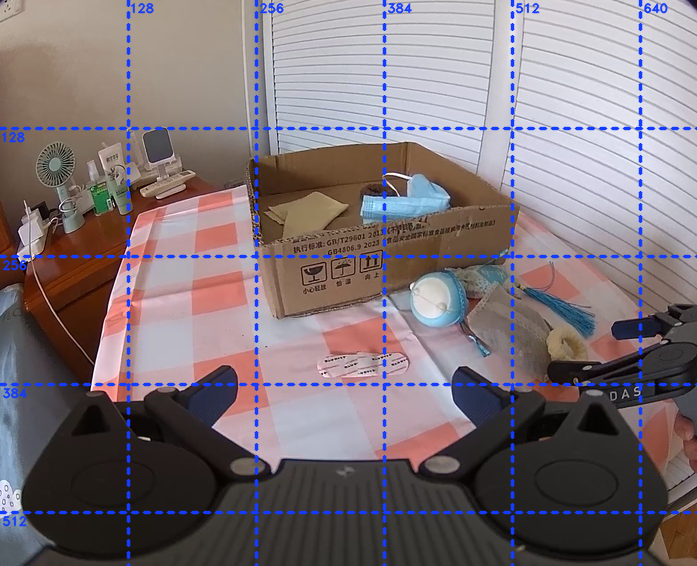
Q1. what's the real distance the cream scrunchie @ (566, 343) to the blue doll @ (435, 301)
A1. 123 millimeters

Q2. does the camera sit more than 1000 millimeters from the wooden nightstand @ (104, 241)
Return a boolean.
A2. False

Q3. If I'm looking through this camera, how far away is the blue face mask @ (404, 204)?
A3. 314 millimeters

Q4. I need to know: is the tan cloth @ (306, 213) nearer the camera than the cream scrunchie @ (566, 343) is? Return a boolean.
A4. False

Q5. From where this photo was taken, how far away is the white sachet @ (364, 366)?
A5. 242 millimeters

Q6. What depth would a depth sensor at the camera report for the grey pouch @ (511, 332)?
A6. 243 millimeters

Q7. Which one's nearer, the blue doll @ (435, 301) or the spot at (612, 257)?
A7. The blue doll @ (435, 301)

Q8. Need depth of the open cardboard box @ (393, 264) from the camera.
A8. 281 millimeters

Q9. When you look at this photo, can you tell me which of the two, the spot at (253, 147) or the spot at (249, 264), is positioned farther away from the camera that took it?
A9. The spot at (253, 147)

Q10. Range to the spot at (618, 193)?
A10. 361 millimeters

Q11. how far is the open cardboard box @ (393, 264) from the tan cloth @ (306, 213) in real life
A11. 148 millimeters

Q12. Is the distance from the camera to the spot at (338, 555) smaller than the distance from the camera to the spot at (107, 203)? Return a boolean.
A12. True

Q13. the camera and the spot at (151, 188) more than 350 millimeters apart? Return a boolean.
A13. True

